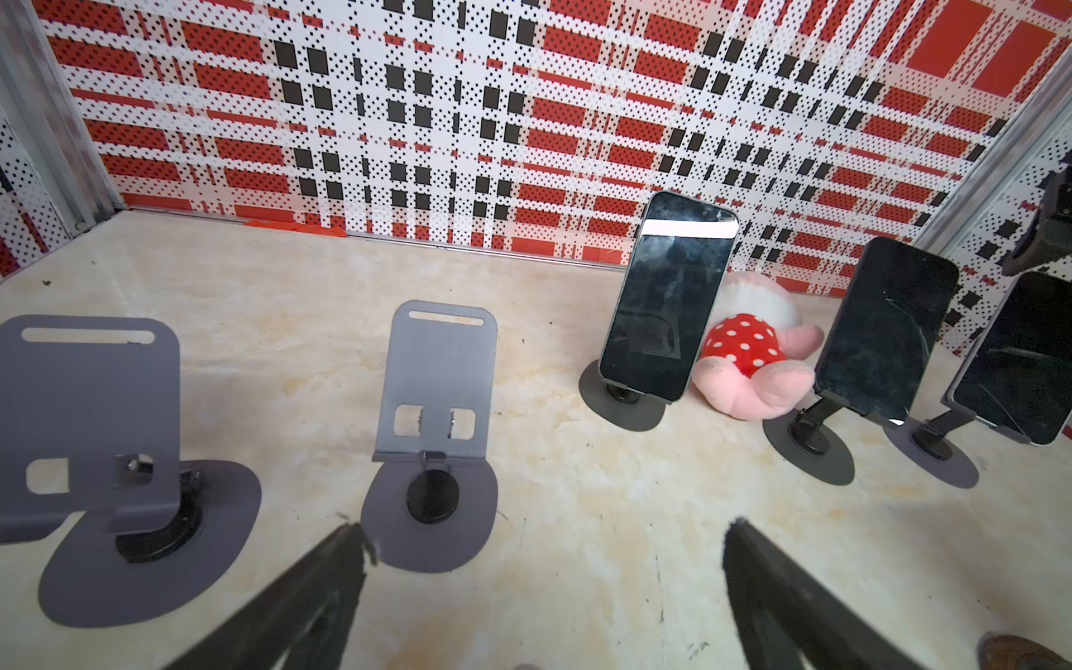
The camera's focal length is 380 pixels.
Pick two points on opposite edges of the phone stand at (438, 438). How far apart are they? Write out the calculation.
Physical size ≈ 5.8 cm
Opposite edges: (377, 429), (486, 446)
Size in the image = √((486 − 377)² + (446 − 429)²) = 110 px
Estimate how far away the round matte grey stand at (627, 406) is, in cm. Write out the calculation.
Physical size ≈ 8.0 cm
Opposite edges: (580, 376), (657, 425)
Size in the image = √((657 − 580)² + (425 − 376)²) = 91 px
Depth = focal length × physical size / size in the image = 380 × 8.0 / 91 = 33.4 cm
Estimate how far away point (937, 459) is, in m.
0.382
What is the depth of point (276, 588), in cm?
6.9
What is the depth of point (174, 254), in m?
0.380
